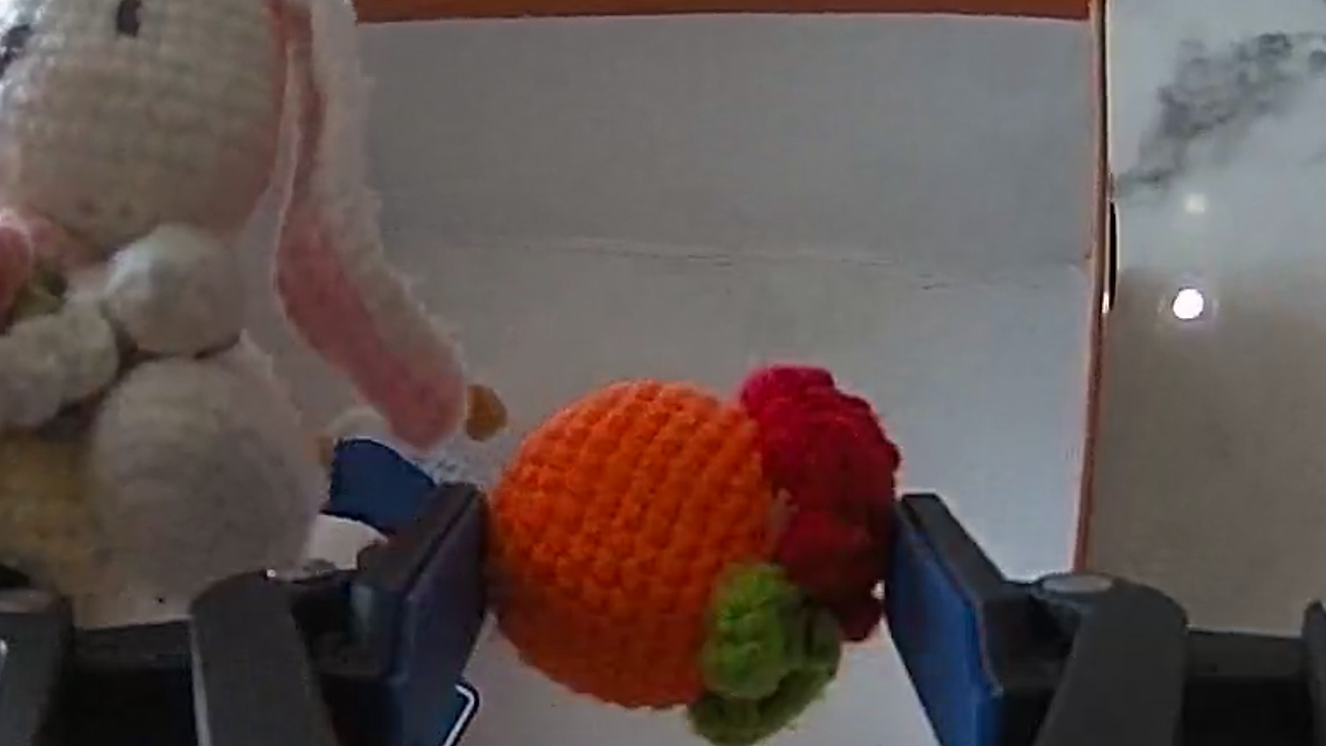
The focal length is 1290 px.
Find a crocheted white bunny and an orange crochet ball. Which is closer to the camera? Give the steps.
Crocheted white bunny: at (158, 88), depth ~ 16.1 cm
Orange crochet ball: at (632, 497), depth ~ 13.1 cm
Depths: 13.1 < 16.1
Closer to the camera: orange crochet ball
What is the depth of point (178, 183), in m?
0.16
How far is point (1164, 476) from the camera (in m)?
0.33
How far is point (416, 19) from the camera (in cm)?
36.4
